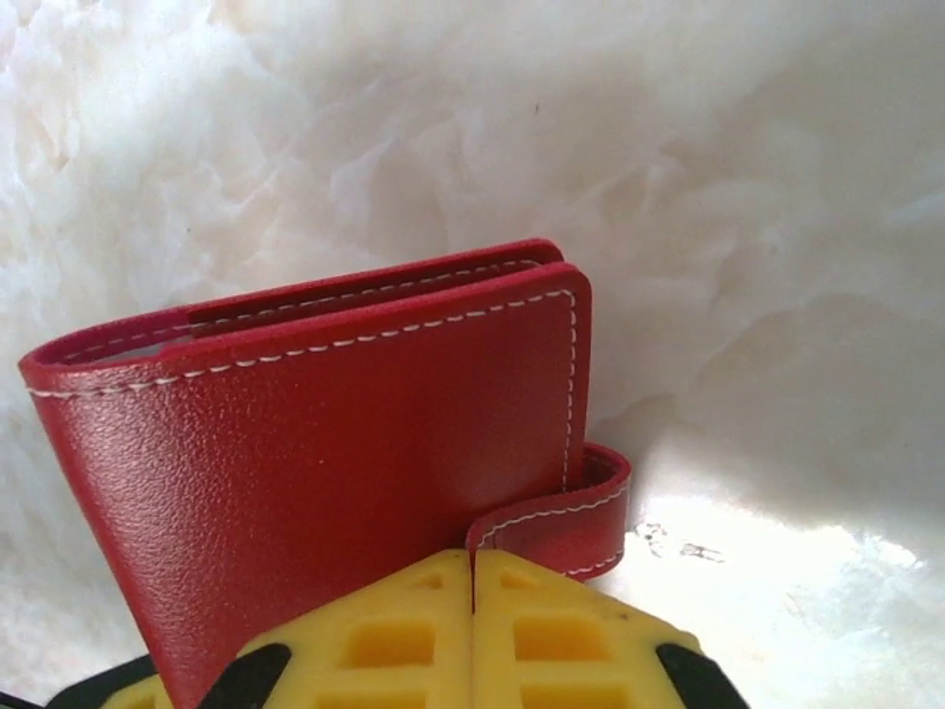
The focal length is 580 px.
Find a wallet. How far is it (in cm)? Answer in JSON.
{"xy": [270, 449], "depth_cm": 7.5}
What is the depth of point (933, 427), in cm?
8.8
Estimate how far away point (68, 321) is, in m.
0.22
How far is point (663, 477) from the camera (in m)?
0.11
